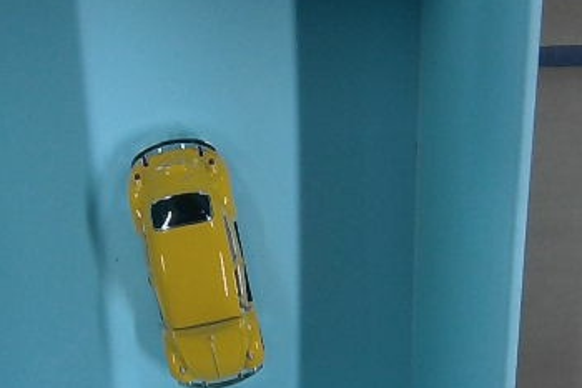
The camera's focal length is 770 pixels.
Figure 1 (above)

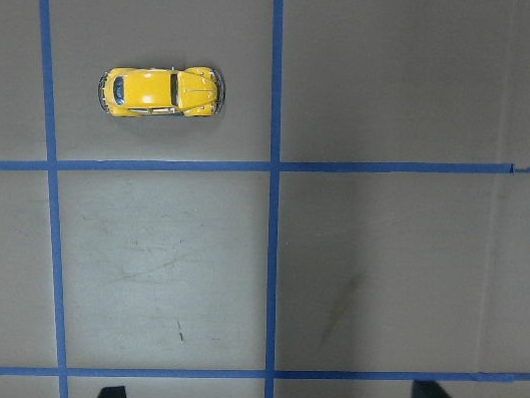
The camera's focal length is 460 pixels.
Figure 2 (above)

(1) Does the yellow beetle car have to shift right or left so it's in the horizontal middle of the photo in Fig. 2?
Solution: Right
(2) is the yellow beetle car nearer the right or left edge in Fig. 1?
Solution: Left
